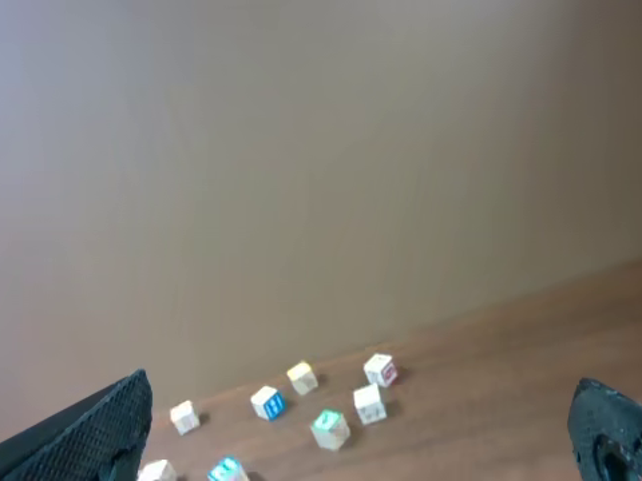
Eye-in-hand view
Question: Please work out how wide the pale wooden cube located at (331, 429) is.
[a] 0.060m
[b] 0.040m
Answer: b

Question: Please tell me whether the blue-print cube located at (268, 401) or the pale wooden cube located at (331, 429) is farther from the camera.
[a] the blue-print cube
[b] the pale wooden cube
Answer: a

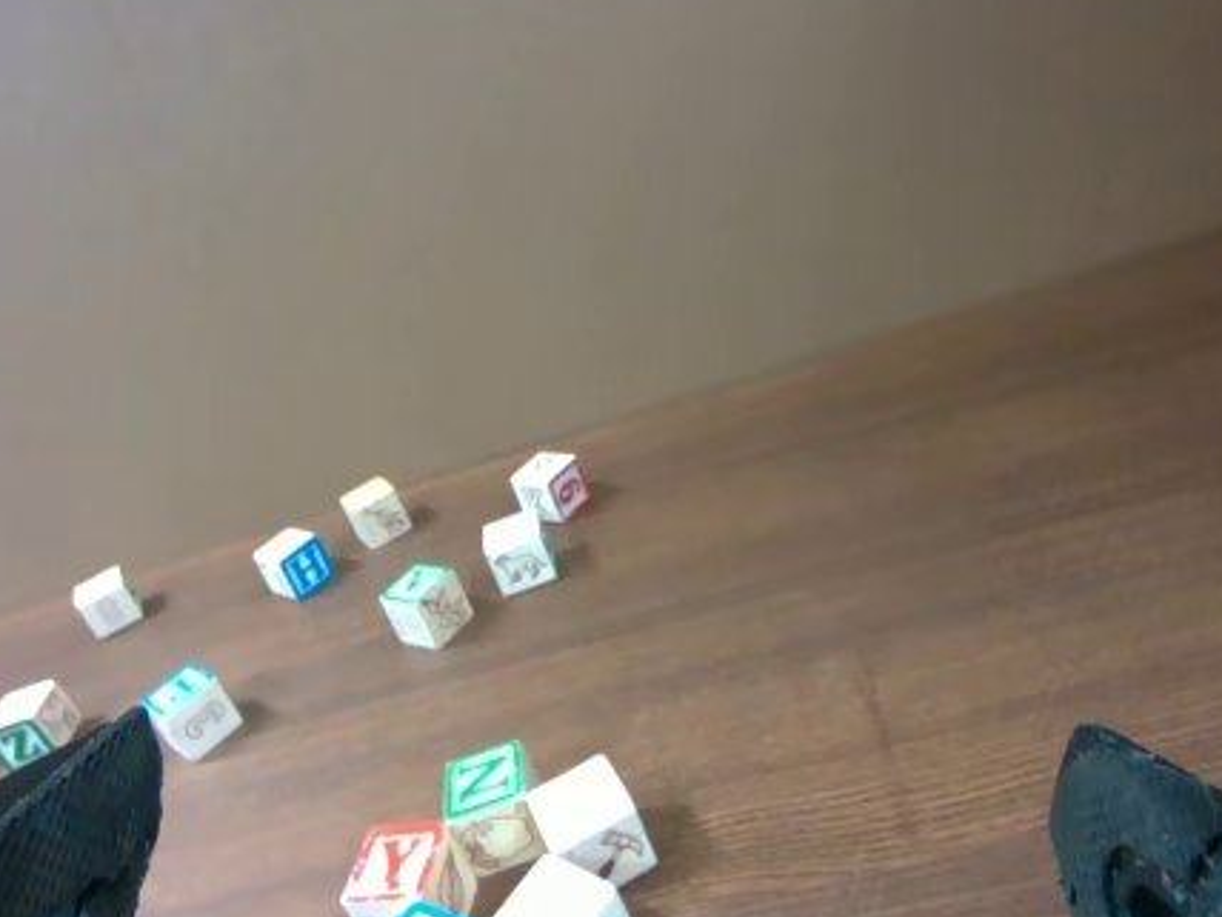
Question: Please tell me whether the blue-print cube located at (195, 715) or the pale wooden cube located at (581, 807) is farther from the camera.
[a] the blue-print cube
[b] the pale wooden cube
Answer: a

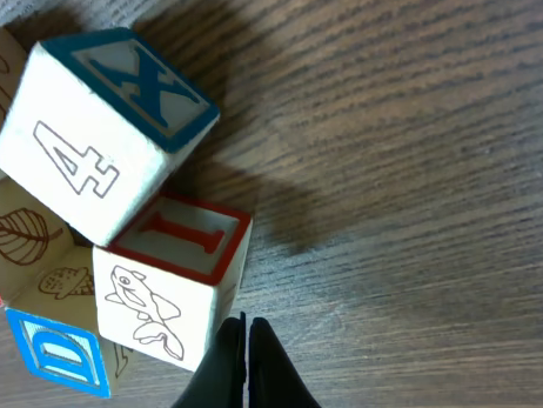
Question: Please tell me whether the fish drawing or the pale wooden cube located at (111, 118) is farther from the camera.
[a] the fish drawing
[b] the pale wooden cube
Answer: a

